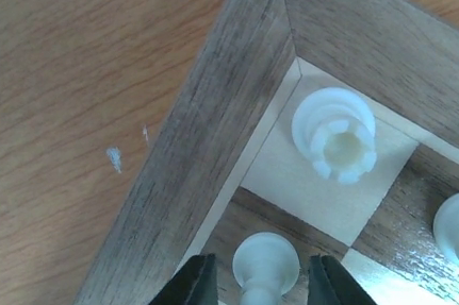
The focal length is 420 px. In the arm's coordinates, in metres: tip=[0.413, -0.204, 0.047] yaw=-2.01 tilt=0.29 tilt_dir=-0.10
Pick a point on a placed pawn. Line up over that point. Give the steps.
Placed pawn: at (266, 265)
Spot straight below the gripper: (264, 281)
Gap right in the picture ≈ 0.001 m
Gap up in the picture ≈ 0.004 m
Picture right, in the arm's axes = (cos(yaw), sin(yaw)) = (cos(-2.01), sin(-2.01)) = (-0.425, -0.905)
Picture up, in the arm's axes = (-sin(yaw), cos(yaw)) = (0.905, -0.425)
Move = gap right * picture right + gap up * picture up = 0.001 * (-0.425, -0.905) + 0.004 * (0.905, -0.425) = (0.003, -0.003) m
Goal = tip + move = (0.413, -0.204) + (0.003, -0.003) = (0.416, -0.207) m
Length of the move = sqrt(0.003^2 + (-0.003)^2) = 0.004 m
Lined up before the move (within 0.02 m)? 0.004 < 0.02, so yes
